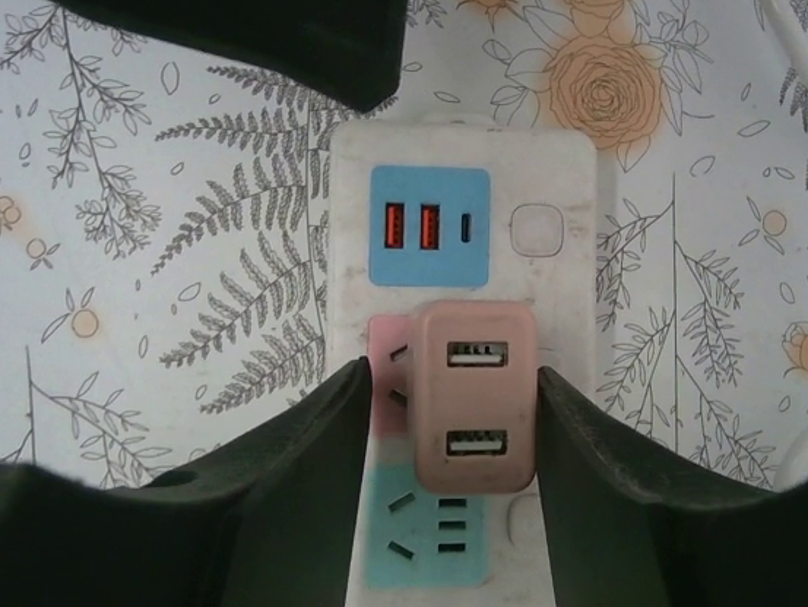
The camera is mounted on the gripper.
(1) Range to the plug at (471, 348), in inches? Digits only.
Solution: 4.6
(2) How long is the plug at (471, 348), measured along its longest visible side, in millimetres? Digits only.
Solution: 39
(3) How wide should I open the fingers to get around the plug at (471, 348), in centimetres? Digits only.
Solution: 2.6
